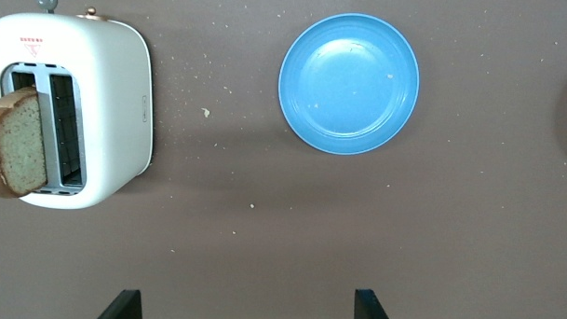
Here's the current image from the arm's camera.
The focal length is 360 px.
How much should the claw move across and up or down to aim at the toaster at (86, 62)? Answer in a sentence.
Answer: Before approaching the toaster, the arm must first move 18.8 cm left and 14.7 cm up.
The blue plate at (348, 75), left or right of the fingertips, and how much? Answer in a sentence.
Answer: The left-right offset of the blue plate with respect to the end effector is 12.1 cm right.
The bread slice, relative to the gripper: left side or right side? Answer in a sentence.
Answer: Relative to the gripper, the bread slice is on the left.
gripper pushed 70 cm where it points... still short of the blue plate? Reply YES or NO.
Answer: NO
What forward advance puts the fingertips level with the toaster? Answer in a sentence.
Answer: The approach depth from the fingertips to the toaster is about 23.1 cm.
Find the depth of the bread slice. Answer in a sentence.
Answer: The bread slice is at a depth of 35.6 cm.
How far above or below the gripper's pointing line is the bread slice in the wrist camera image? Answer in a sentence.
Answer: From the hand camera's perspective, the bread slice is offset from the gripper centerline by 6.7 cm up.
